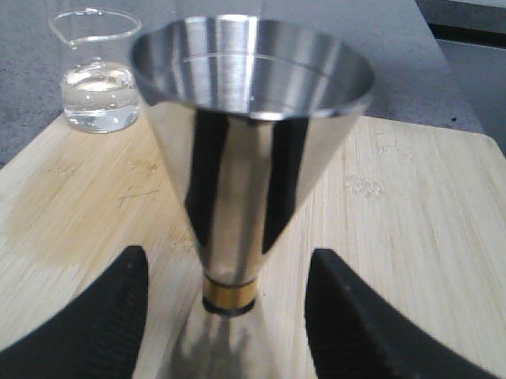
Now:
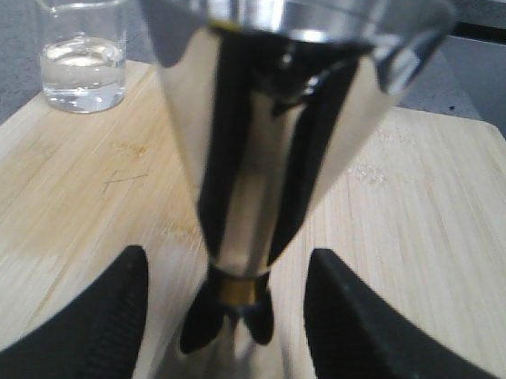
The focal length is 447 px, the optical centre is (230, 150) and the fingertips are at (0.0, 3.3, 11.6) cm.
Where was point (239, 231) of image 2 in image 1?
[225, 247]
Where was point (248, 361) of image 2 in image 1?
[243, 355]
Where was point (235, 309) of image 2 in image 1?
[228, 312]
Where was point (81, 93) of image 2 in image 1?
[99, 114]
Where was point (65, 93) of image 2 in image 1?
[84, 114]
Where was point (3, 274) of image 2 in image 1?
[32, 281]
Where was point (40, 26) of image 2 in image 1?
[60, 54]
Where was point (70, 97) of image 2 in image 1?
[89, 118]
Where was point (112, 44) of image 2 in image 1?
[126, 68]
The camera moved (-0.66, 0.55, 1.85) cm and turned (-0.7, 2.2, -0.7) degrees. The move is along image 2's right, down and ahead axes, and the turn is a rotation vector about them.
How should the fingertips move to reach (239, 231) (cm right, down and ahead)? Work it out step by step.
Match in image 1: (225, 247)
Lens distortion: small
With the camera's turn undone = (225, 247) rotated by (0.7, -2.2, 0.7) degrees = (207, 241)
Shift in x = 207 - 239 = -32 px
Pixels from centre = 207 - 230 = -23 px
Depth = (focal length * move right - pixels from centre * move ahead) / shift = (447 * (-0.66) - (-23) * 1.85) / (-32) = (-295.02 - (-42.55)) / (-32) = -252.47 / (-32) = 7.9 cm
Right of the camera = (x - centre x) * depth / focal length = (239 - 230) * 7.9 / 447 = 0.2 cm
Down from the camera = (y - centre y) * depth / focal length = (231 - 150) * 7.9 / 447 = 1.4 cm
Offset = (right, down, depth) - fingertips = (0.2, 1.4, 7.9) - (0.0, 3.3, 11.6) = (0.2, -1.9, -3.7) cm
Would closing now pinch that exact spot? no
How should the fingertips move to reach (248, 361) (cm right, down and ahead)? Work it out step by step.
Match in image 1: (243, 355)
Lens distortion: small
With the camera's turn undone = (243, 355) rotated by (0.7, -2.2, 0.7) degrees = (223, 348)
Shift in x = 223 - 248 = -25 px
Pixels from centre = 223 - 230 = -7 px
Depth = (focal length * move right - pixels from centre * move ahead) / shift = (447 * (-0.66) - (-7) * 1.85) / (-25) = (-295.02 - (-12.95)) / (-25) = -282.07 / (-25) = 11.3 cm
Right of the camera = (x - centre x) * depth / focal length = (248 - 230) * 11.3 / 447 = 0.5 cm
Down from the camera = (y - centre y) * depth / focal length = (361 - 150) * 11.3 / 447 = 5.3 cm
Offset = (right, down, depth) - fingertips = (0.5, 5.3, 11.3) - (0.0, 3.3, 11.6) = (0.5, 2.0, -0.3) cm
Would closing now pinch that exact spot? maybe
